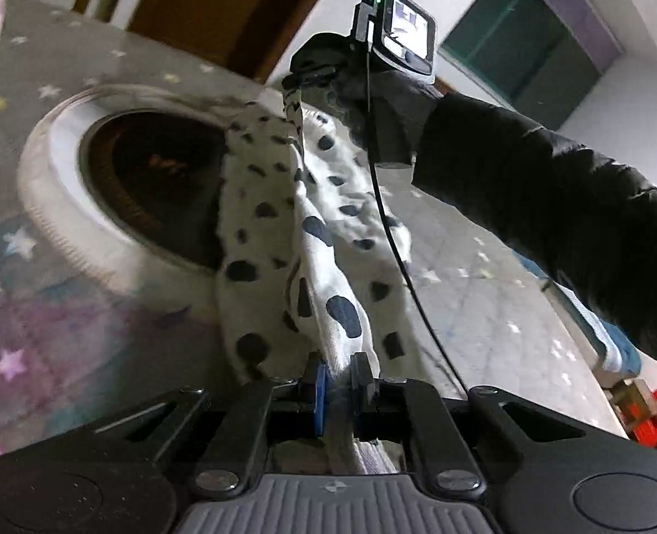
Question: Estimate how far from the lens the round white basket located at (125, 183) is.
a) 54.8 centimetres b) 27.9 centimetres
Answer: b

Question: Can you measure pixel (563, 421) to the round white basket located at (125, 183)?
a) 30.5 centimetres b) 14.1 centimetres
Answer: a

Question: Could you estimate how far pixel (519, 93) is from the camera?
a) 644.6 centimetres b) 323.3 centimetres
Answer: b

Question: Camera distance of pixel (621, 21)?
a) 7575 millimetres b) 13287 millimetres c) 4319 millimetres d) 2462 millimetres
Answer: d

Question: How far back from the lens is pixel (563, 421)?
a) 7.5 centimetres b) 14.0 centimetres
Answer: a

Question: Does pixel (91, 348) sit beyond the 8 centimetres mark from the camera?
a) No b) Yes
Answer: b

